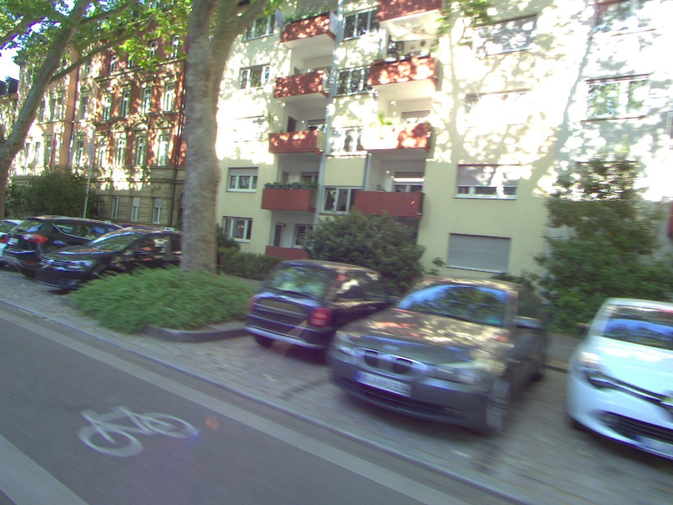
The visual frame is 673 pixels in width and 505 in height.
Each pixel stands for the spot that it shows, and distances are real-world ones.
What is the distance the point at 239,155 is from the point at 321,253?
11323 mm

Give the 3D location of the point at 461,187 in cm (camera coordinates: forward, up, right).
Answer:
(1710, 257, 520)

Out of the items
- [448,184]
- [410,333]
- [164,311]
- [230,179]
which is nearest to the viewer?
[410,333]

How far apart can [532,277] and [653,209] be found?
4122 mm

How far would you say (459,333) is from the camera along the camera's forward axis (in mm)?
4357

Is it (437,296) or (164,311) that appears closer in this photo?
(437,296)

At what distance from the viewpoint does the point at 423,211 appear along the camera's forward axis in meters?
17.4

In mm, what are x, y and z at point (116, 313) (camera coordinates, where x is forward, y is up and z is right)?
(6910, -966, -3574)

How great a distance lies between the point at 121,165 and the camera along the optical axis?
99.4 feet

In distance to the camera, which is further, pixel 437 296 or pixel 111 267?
pixel 111 267

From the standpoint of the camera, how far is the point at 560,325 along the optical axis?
11.7m

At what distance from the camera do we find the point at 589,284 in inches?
447

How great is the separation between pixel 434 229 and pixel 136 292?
12.4 m

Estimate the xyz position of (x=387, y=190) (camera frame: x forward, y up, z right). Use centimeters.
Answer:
(1981, 284, 245)

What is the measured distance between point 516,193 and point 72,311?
567 inches

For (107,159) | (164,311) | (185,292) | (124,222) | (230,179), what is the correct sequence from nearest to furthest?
(164,311)
(185,292)
(230,179)
(124,222)
(107,159)

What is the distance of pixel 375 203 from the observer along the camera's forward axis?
17.9 m

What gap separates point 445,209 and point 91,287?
1271cm

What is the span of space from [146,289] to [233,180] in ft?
58.8

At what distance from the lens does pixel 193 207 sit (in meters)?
8.58

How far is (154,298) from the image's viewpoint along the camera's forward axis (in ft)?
23.5

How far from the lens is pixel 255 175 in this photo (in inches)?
914

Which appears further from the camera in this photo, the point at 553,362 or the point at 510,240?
the point at 510,240
